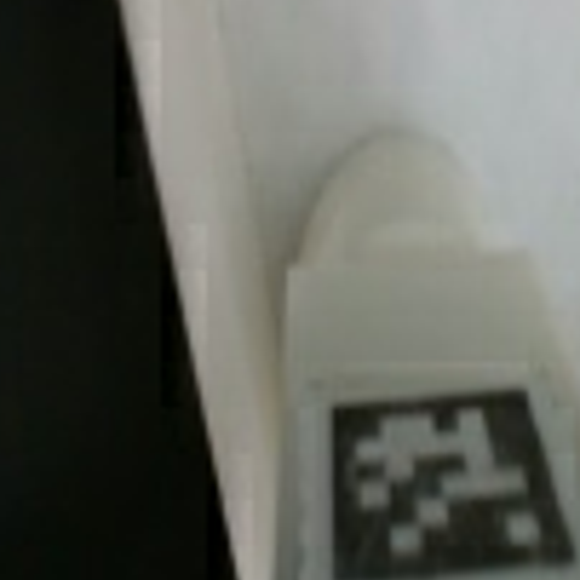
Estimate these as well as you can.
The camera sees point [198, 490] at a depth of 15.6cm.
Point [462, 157] is at a depth of 13.8cm.
Measured from the camera, point [192, 502] is 15.6cm away.
Of point [209, 255] and point [186, 508], the camera is closer to point [209, 255].
Looking through the camera, point [8, 554] is about 15.9cm away.
The real-world distance between point [186, 508] and point [198, 490] is approximately 0.3cm.
The image puts point [48, 255] at a depth of 14.8cm.
